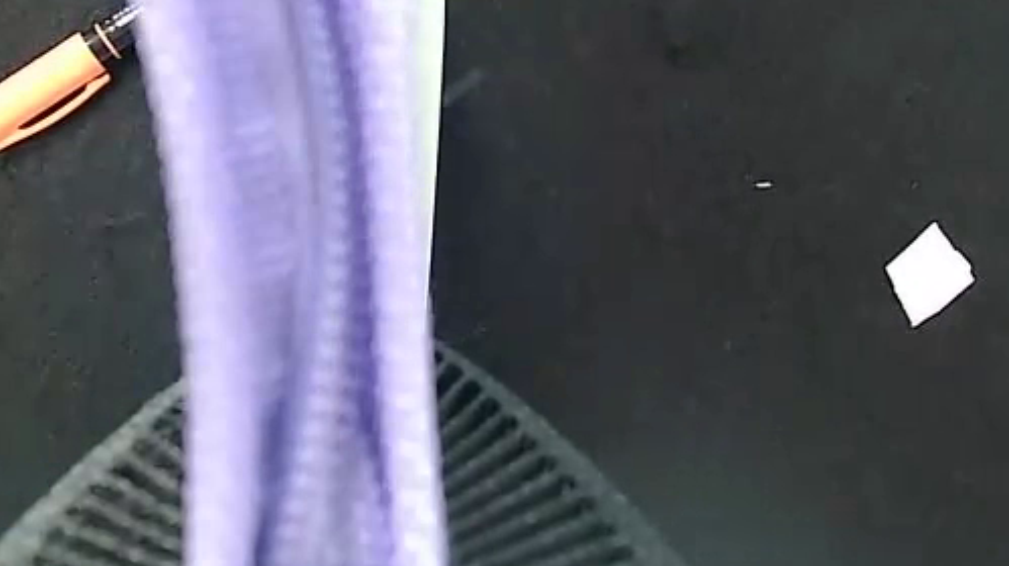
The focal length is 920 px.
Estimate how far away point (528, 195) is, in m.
0.26
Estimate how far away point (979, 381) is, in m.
0.26
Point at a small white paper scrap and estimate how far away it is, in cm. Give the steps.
Location: (933, 273)
Edge pixels: (897, 297), (959, 249)
Size in pixels = sqrt((959 - 897)^2 + (297 - 249)^2) = 78 px
Physical size ≈ 2.3 cm
Depth = focal length * physical size / size in pixels = 920 * 2.3 / 78 = 27.1 cm
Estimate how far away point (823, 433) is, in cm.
26.2
